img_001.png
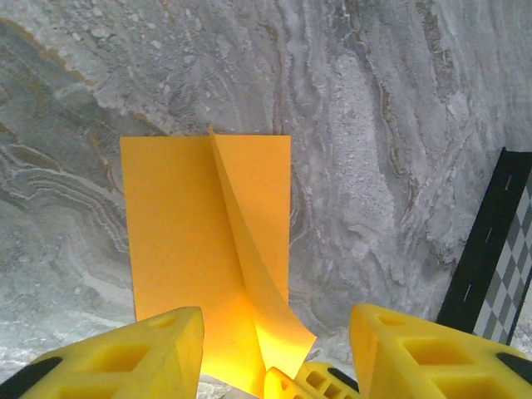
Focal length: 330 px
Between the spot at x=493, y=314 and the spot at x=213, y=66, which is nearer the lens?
the spot at x=213, y=66
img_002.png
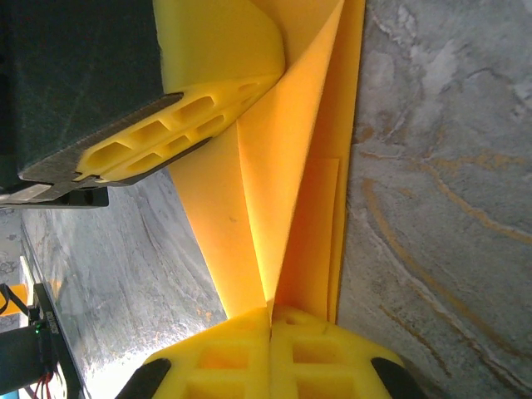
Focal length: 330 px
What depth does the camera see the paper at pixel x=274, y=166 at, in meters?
0.096 meters
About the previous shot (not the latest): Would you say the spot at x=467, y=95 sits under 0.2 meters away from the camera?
no
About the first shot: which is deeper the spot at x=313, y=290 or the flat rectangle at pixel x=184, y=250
the spot at x=313, y=290
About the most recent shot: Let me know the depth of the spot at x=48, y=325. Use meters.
0.365 meters
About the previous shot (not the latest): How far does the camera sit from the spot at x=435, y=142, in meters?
0.325 meters
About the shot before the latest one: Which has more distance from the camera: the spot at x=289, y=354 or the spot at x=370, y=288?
the spot at x=370, y=288
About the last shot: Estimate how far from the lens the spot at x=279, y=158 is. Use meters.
0.094 meters
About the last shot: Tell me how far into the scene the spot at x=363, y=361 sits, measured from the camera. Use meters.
0.062 meters
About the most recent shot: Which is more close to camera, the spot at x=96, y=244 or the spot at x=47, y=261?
the spot at x=96, y=244
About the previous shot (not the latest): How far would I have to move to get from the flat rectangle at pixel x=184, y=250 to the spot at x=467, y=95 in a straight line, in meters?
0.352 meters
